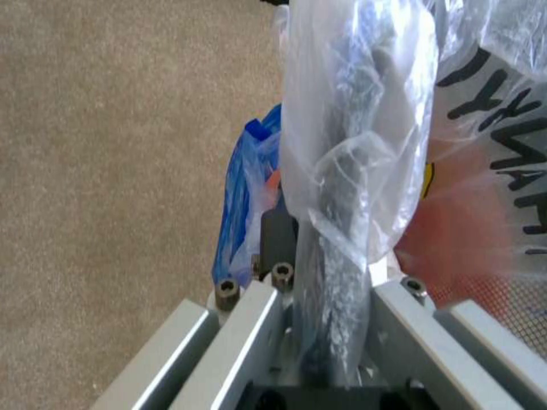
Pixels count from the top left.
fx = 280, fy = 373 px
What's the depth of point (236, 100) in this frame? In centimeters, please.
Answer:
about 63.7 cm
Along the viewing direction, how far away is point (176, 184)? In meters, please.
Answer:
about 0.518 m
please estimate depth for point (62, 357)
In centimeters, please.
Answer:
about 37.6 cm
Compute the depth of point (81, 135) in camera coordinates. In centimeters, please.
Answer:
about 46.7 cm
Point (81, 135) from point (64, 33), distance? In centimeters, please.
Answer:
about 16.1 cm
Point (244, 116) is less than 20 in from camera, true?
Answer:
no
